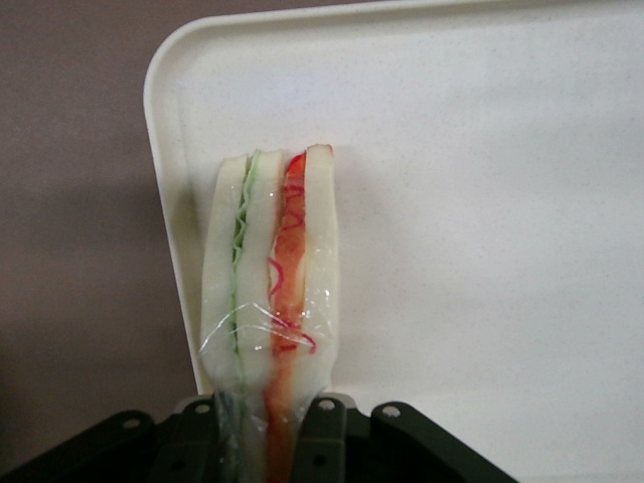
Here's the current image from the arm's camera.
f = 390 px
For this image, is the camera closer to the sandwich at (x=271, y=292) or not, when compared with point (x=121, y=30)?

Yes.

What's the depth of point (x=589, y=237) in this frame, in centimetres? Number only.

19.0

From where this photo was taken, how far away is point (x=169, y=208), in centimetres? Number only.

18.3

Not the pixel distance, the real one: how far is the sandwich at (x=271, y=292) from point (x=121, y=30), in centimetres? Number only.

13.7

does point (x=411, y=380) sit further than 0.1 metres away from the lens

Yes.

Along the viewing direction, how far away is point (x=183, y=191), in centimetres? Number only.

18.7

